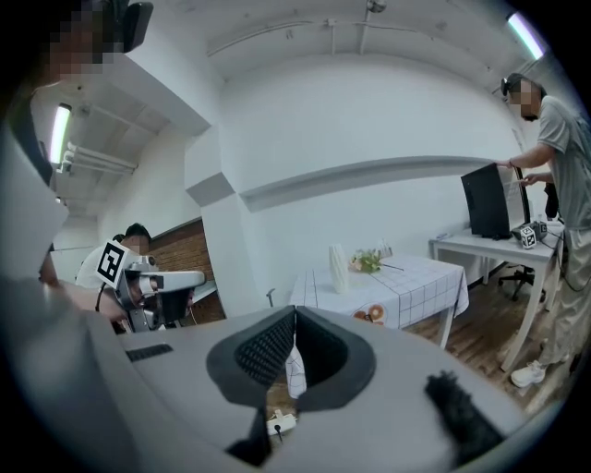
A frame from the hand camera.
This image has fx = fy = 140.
In the real scene, the white ribbed vase at 339,269 and the checked-cloth table at 420,283 are separated by 0.344 metres, point to point.
In the real scene, the surface at 250,197 and the surface at 346,196 are separated by 0.853 metres, point to point.
In the real scene, the surface at 300,141 and the surface at 276,302 are separated by 1.428 metres, point to point.
In the real scene, the surface at 238,141 and the surface at 275,240 are separated by 0.968 metres, point to point.
Seen from the camera, the white ribbed vase at 339,269 lies at a depth of 0.543 metres.
The camera depth at the checked-cloth table at 420,283 is 0.432 metres.
